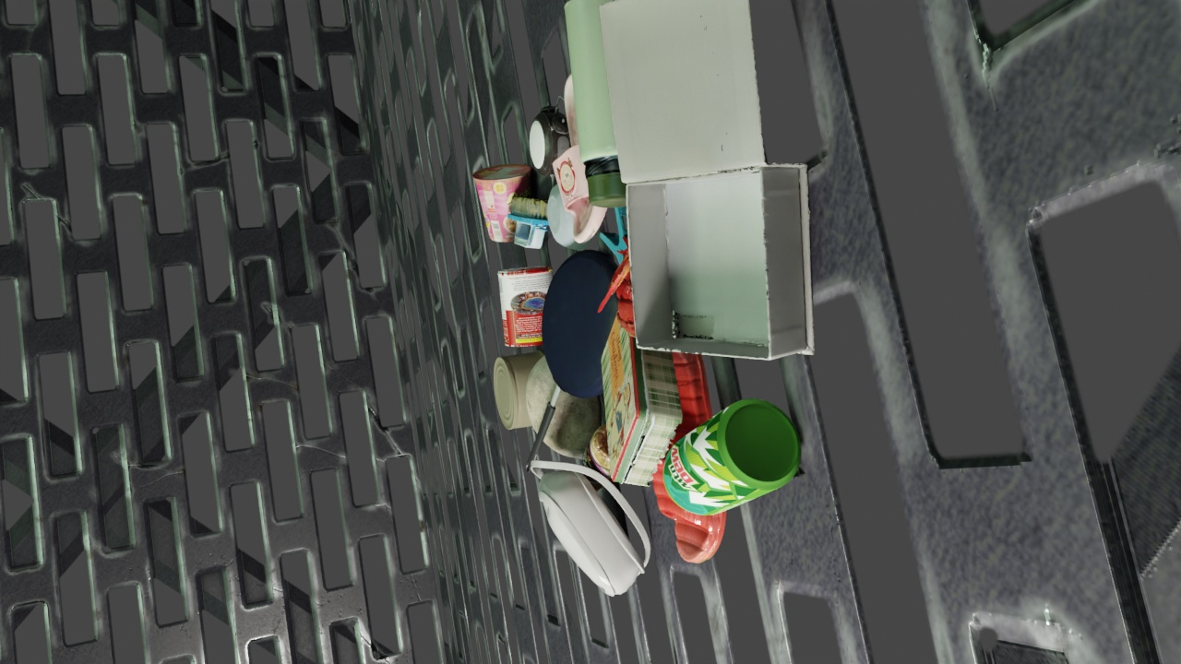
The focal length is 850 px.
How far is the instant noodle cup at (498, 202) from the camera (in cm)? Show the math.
Edges: (502, 165), (502, 243)
Actual span ≈ 12.8 cm
Span in the image = 243 − 165 = 78 px
Depth = focal length × actual span ÷ span in the image = 850 × 12.8 ÷ 78 = 139.5 cm
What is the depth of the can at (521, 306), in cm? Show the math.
Edges: (524, 267), (524, 347)
Actual span ≈ 12.5 cm
Span in the image = 347 − 267 = 80 px
Depth = focal length × actual span ÷ span in the image = 850 × 12.5 ÷ 80 = 132.8 cm
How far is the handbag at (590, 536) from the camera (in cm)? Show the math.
Edges: (535, 460), (630, 587)
Actual span ≈ 22.1 cm
Span in the image = √((630 − 535)² + (587 − 460)²) = 159 px
Depth = focal length × actual span ÷ span in the image = 850 × 22.1 ÷ 159 = 118.1 cm
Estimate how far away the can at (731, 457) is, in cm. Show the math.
Edges: (664, 486), (794, 427)
Actual span ≈ 13.5 cm
Span in the image = √((794 − 664)² + (486 − 427)²) = 143 px
Depth = focal length × actual span ÷ span in the image = 850 × 13.5 ÷ 143 = 80.2 cm
